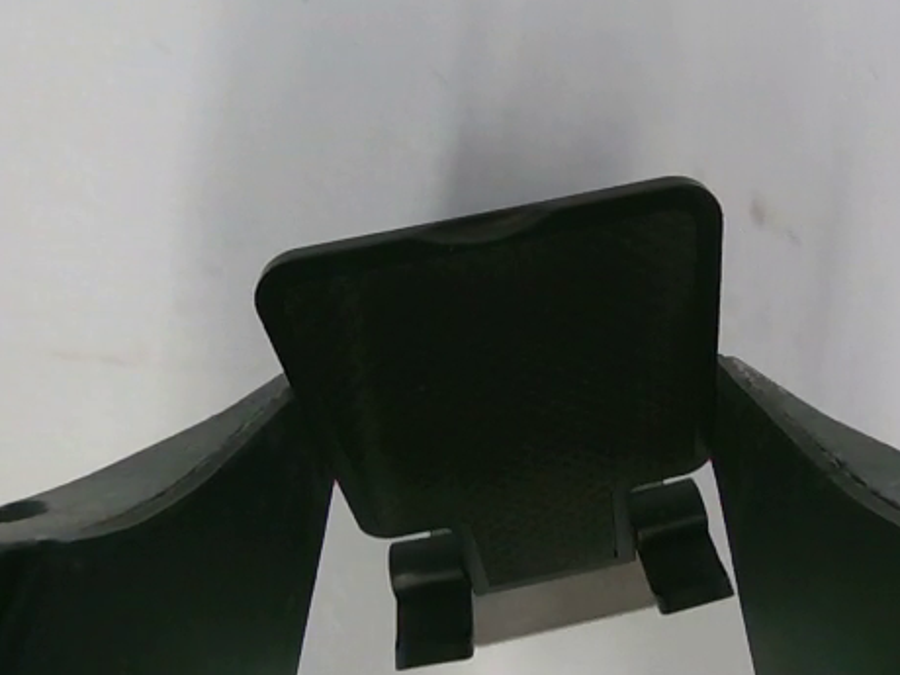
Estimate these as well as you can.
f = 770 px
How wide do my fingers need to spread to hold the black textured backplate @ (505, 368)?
About 7 cm
